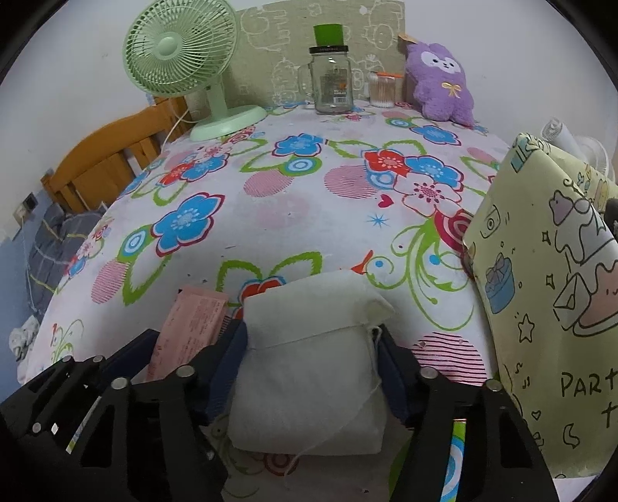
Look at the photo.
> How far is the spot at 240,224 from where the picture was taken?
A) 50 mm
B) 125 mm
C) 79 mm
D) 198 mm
D)
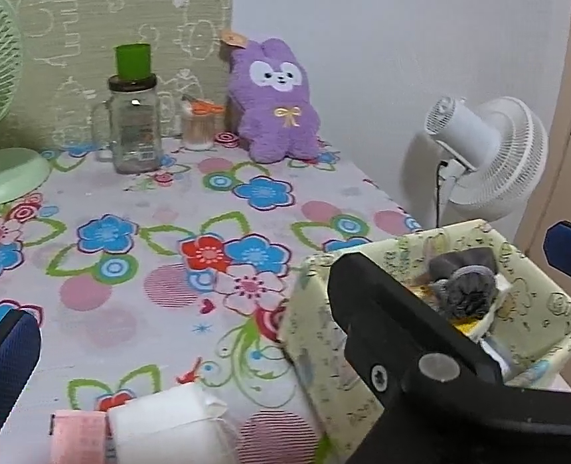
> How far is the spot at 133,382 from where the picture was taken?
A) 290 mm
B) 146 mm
A)
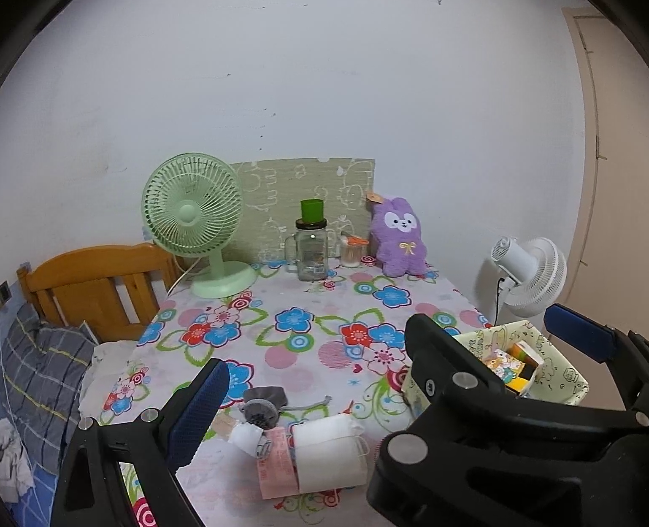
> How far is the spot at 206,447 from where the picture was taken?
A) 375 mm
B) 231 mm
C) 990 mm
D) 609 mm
B)
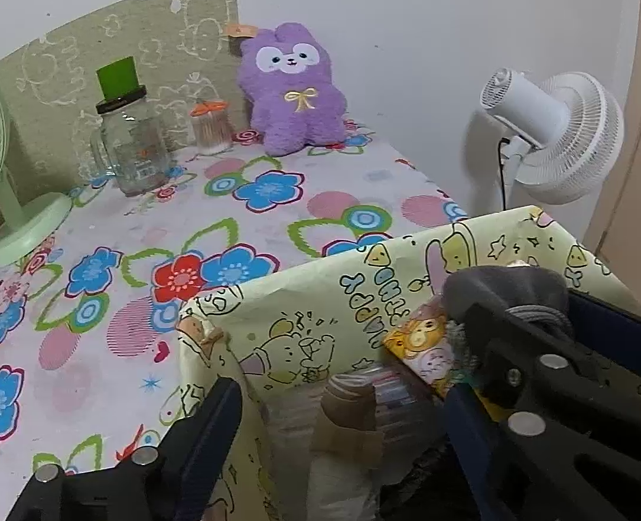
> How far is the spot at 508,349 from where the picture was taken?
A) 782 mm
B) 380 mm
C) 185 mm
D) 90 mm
D)
